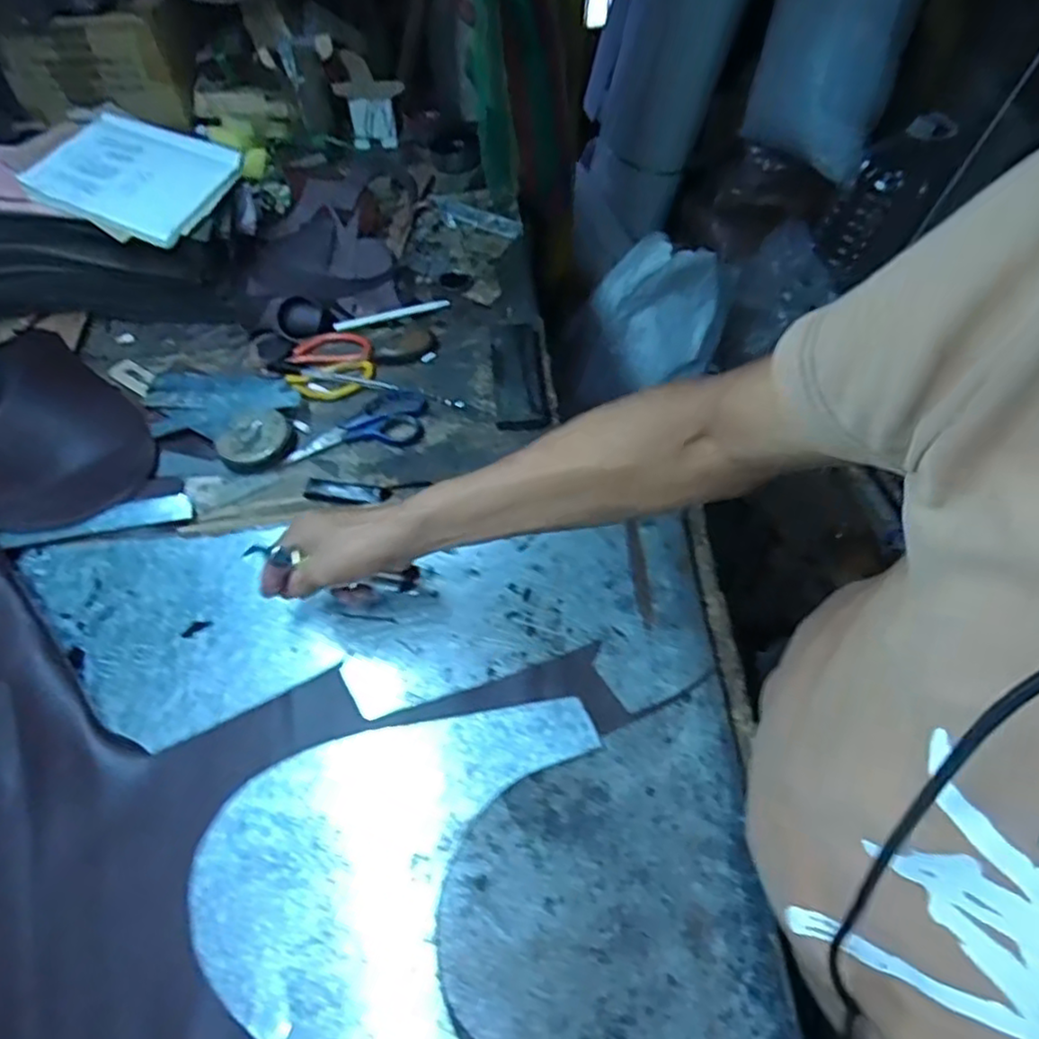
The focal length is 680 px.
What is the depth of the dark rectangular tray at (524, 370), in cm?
76.1
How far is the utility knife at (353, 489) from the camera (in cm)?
70.2
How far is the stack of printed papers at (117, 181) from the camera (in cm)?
79.3
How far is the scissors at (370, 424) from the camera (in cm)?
73.5
